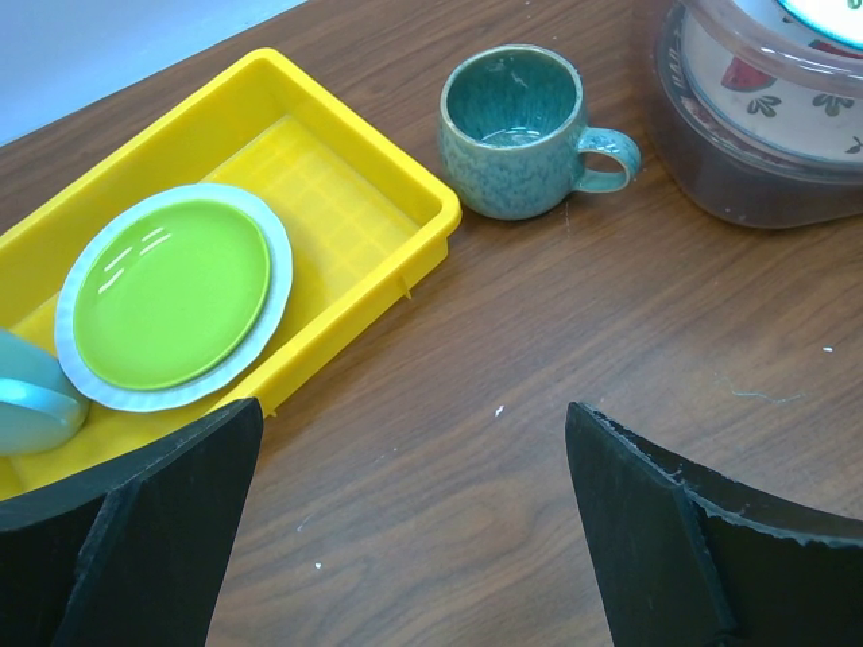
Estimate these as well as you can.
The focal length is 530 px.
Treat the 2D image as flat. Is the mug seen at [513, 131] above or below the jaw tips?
Above.
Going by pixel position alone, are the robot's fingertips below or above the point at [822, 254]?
Below.
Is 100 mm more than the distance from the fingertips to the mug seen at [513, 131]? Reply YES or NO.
NO.
